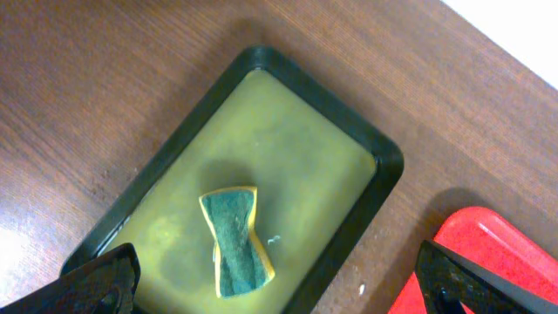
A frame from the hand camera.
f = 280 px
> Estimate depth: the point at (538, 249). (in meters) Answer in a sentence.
Relative to the camera, the point at (538, 249) sits at a depth of 0.31 meters.
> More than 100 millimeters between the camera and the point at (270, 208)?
yes
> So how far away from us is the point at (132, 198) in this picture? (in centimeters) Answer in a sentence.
Relative to the camera, the point at (132, 198) sits at a depth of 25 centimeters.
